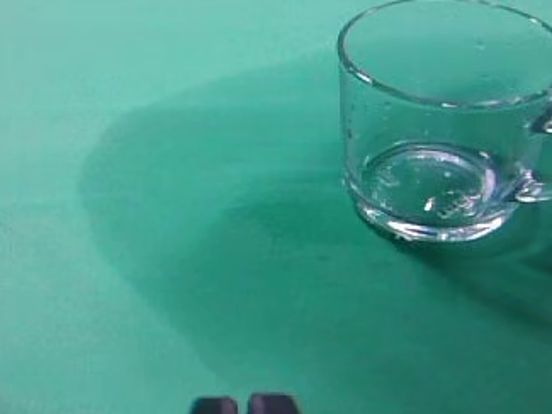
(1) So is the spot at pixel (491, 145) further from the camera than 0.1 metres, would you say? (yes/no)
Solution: yes
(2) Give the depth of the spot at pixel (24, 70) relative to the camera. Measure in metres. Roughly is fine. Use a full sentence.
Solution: Along the camera's viewing axis, the spot at pixel (24, 70) is 0.47 metres out.
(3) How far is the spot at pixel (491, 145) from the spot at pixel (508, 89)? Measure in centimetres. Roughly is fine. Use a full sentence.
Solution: The vector from the spot at pixel (491, 145) to the spot at pixel (508, 89) has a length of 5 centimetres.
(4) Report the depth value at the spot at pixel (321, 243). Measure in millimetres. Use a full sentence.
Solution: The spot at pixel (321, 243) has a depth from the camera of 355 millimetres.
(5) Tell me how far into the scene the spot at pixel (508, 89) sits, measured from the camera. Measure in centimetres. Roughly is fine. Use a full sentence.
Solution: From the lens, the spot at pixel (508, 89) is about 35 centimetres away.
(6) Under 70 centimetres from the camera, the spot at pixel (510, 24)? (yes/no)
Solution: yes
